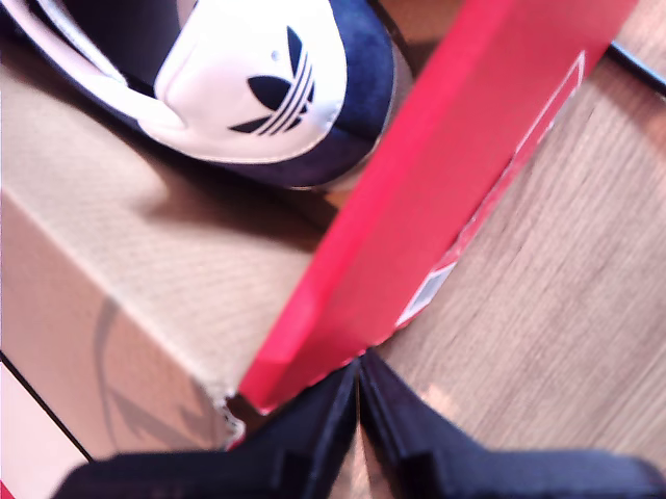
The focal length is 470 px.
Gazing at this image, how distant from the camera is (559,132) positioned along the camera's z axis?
0.17 m

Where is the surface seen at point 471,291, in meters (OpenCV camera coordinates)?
(0.049, 0.013, 0.181)

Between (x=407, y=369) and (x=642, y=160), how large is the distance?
11.3cm

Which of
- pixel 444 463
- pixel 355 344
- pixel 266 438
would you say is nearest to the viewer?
pixel 444 463

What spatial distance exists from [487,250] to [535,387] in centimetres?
5.3

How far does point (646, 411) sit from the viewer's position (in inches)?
6.20

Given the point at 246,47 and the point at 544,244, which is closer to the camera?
the point at 246,47

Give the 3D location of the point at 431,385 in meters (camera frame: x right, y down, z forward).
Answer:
(0.035, 0.051, 0.189)

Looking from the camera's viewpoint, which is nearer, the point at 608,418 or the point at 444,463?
the point at 444,463

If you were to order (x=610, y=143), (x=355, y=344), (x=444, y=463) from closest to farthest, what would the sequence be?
1. (x=444, y=463)
2. (x=355, y=344)
3. (x=610, y=143)

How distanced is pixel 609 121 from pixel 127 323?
0.16m

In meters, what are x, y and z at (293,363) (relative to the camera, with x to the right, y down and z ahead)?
(-0.009, 0.019, 0.083)

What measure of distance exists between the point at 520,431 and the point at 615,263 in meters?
0.07

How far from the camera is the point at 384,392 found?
100 millimetres

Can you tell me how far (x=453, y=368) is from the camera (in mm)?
185

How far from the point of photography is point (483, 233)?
0.18m

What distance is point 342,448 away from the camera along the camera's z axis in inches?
3.97

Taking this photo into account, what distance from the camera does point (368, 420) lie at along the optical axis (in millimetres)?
105

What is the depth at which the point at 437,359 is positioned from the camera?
0.19 m

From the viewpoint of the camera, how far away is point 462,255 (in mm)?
181

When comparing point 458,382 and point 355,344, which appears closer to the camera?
point 355,344

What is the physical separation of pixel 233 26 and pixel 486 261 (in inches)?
4.77

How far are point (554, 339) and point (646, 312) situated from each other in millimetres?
30
